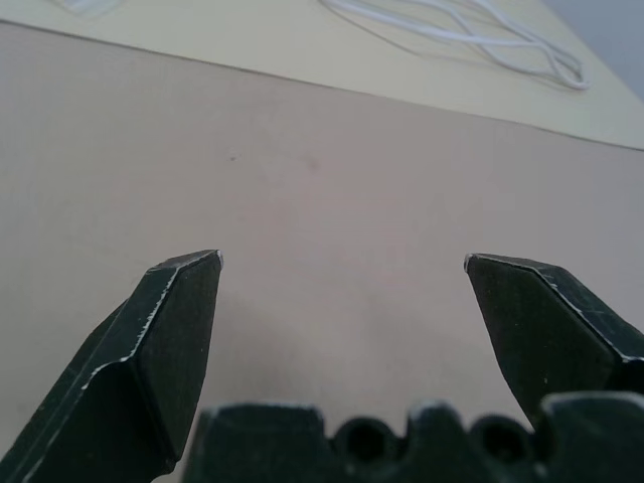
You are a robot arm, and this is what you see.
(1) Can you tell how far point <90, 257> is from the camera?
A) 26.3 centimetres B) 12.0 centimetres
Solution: B) 12.0 centimetres
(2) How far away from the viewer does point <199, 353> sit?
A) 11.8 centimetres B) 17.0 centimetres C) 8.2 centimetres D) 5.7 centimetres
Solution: C) 8.2 centimetres
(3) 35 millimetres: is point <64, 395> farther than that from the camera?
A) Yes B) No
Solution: A) Yes
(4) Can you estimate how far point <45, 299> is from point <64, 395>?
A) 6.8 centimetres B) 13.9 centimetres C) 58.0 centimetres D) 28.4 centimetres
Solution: A) 6.8 centimetres
